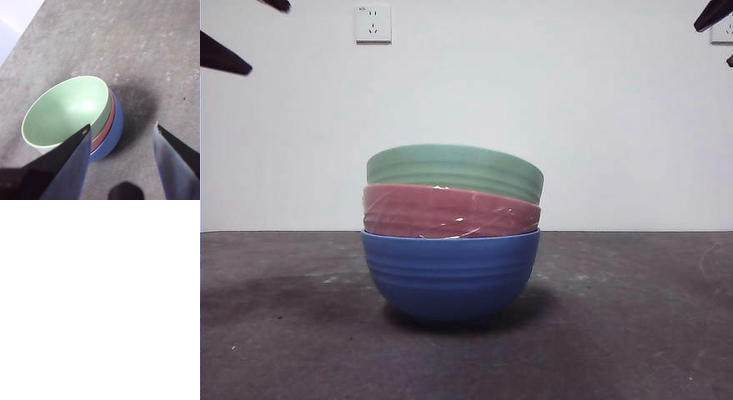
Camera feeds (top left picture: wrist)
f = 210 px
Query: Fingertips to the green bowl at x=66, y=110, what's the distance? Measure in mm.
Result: Around 286mm.
